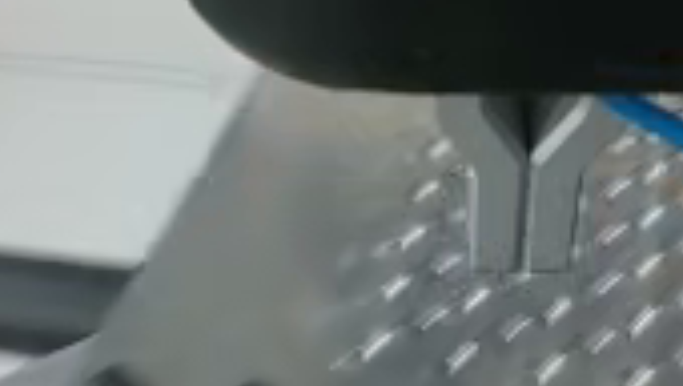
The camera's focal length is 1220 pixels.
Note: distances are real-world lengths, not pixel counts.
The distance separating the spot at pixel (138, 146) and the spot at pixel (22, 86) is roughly 0.2 m.
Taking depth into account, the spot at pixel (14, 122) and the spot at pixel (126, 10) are 0.2 m apart.
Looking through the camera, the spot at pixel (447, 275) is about 0.3 m away.
